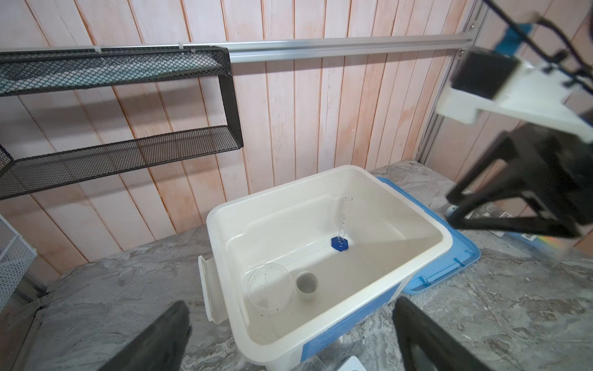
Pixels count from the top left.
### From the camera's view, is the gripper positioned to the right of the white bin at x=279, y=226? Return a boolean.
True

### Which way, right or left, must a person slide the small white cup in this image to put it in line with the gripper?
Left

